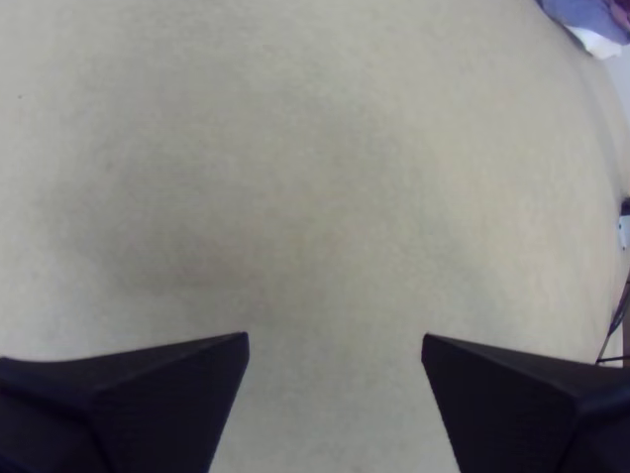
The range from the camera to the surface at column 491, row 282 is 0.223 meters.
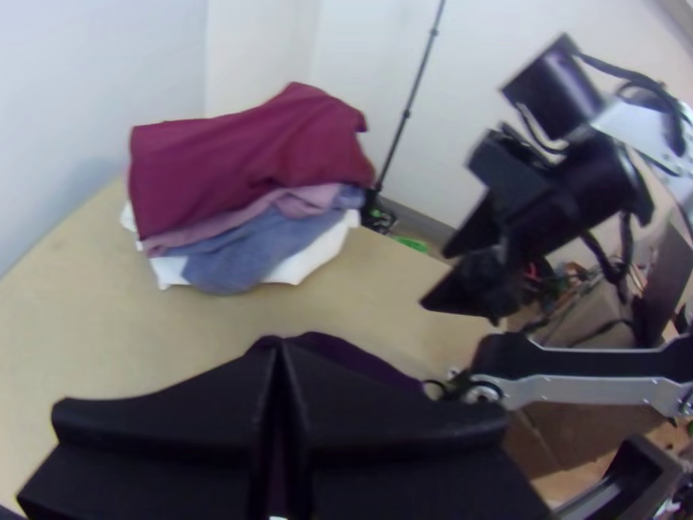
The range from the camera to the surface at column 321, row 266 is 0.501 meters.
